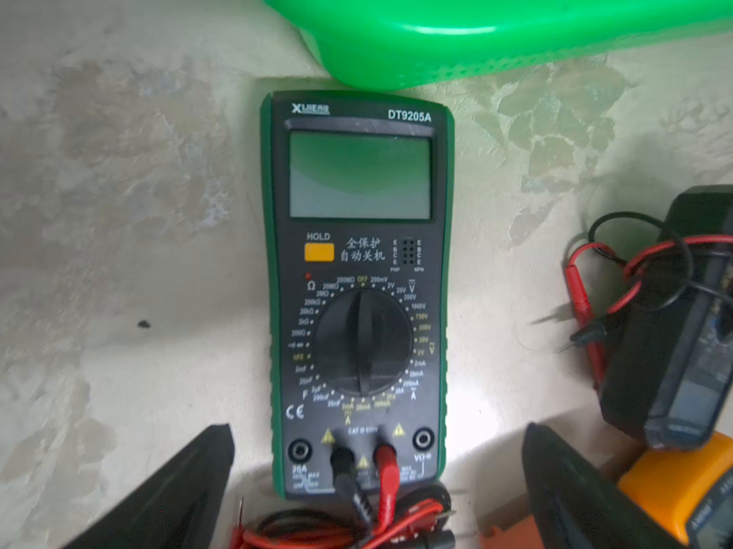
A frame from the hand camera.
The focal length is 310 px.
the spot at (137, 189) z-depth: 6 inches
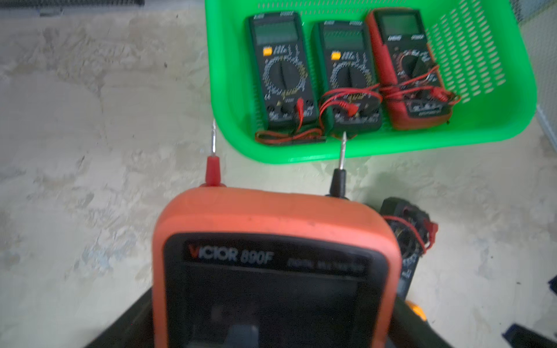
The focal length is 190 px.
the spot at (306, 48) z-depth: 11 inches
